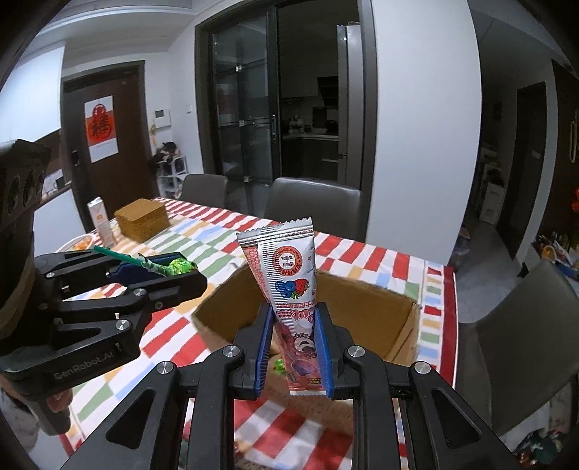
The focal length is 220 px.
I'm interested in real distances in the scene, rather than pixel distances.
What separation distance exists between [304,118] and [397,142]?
292.7 centimetres

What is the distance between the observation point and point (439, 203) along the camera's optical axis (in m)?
1.06

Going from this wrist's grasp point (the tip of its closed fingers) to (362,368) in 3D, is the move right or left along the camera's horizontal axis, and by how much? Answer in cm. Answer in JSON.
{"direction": "right", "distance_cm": 2.3}

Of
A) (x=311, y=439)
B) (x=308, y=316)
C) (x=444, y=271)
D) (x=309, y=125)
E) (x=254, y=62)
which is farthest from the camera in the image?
(x=309, y=125)

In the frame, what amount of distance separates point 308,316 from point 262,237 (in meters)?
0.05

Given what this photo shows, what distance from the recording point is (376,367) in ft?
0.22

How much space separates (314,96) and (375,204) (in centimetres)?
286.9

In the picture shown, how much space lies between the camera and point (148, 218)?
26.28 inches

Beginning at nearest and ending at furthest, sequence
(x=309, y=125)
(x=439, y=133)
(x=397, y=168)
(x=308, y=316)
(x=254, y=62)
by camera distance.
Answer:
(x=308, y=316) < (x=439, y=133) < (x=397, y=168) < (x=254, y=62) < (x=309, y=125)

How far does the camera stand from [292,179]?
819 millimetres

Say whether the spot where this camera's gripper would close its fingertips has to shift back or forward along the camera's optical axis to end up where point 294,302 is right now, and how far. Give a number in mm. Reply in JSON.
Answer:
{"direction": "back", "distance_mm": 19}

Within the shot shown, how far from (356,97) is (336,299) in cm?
136.3

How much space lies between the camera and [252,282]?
325 millimetres

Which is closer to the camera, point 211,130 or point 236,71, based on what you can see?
point 236,71

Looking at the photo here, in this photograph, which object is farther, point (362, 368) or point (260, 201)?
point (260, 201)

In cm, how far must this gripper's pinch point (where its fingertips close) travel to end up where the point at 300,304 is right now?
2.2

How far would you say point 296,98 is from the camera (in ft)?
10.38

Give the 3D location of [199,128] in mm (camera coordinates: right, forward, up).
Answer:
(-853, 1709, 1109)

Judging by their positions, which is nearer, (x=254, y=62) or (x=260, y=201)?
(x=254, y=62)

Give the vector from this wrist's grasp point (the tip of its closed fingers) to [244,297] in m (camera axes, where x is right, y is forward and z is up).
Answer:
(-0.072, 0.186, -0.034)

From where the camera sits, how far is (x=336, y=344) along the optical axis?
0.270 feet

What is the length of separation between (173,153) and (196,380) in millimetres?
2422

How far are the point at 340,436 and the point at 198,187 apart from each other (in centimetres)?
106.6

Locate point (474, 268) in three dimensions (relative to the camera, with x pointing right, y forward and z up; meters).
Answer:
(1.681, 1.560, -0.183)

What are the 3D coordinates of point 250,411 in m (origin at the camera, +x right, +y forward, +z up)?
(-0.060, 0.253, -0.233)

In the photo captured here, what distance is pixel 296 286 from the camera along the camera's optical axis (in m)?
0.11

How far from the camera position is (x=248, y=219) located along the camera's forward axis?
767mm
